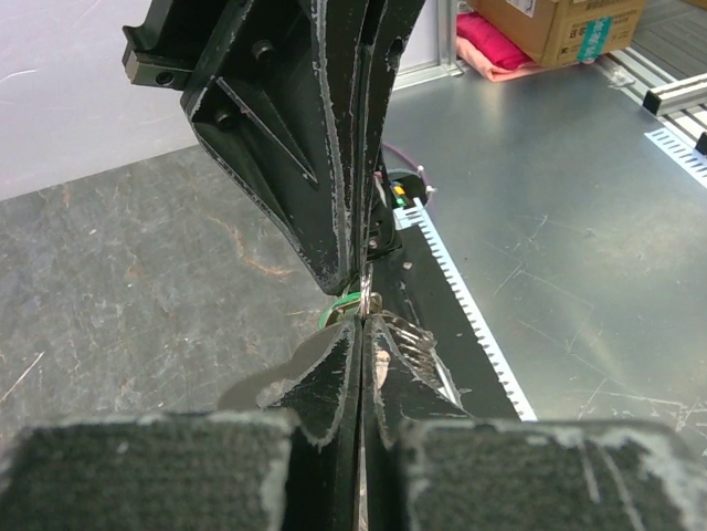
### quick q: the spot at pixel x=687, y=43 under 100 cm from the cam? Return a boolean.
False

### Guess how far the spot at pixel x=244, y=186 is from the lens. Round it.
Approximately 17 cm

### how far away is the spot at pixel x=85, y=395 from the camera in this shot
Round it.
Approximately 53 cm

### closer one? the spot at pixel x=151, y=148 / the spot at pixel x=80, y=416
The spot at pixel x=80, y=416

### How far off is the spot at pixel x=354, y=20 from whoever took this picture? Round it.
Approximately 14 cm

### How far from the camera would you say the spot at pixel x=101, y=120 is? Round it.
Approximately 79 cm

